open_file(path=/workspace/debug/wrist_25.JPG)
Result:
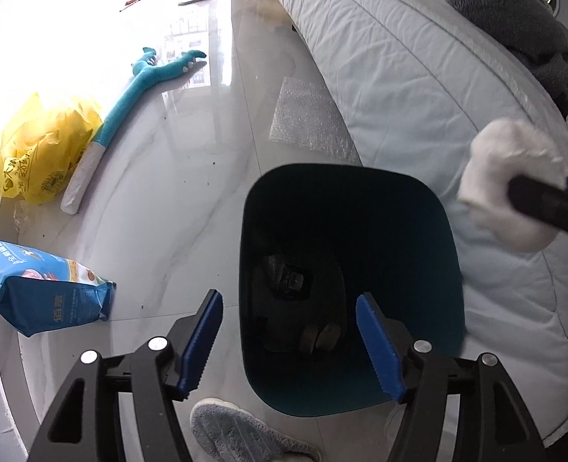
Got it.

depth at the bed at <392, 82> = 26.0cm
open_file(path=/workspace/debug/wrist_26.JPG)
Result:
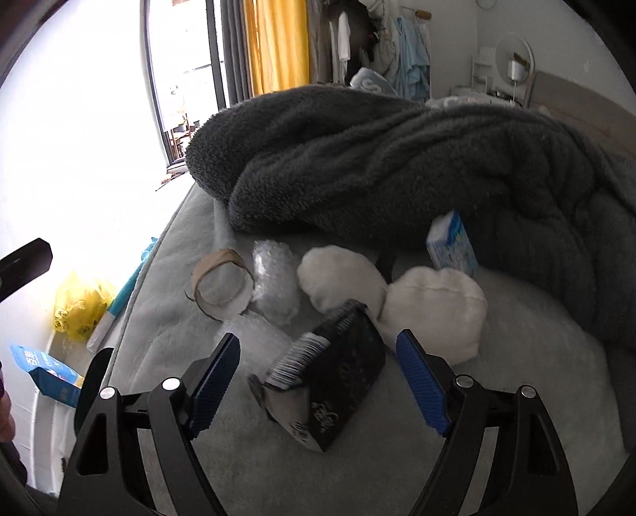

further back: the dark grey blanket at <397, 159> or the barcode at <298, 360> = the dark grey blanket
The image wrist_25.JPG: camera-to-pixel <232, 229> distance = 49.1cm
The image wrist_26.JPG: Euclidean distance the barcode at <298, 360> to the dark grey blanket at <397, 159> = 17.8cm
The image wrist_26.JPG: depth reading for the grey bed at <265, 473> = 9.1cm
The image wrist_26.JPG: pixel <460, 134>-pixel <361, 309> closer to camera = pixel <361, 309>
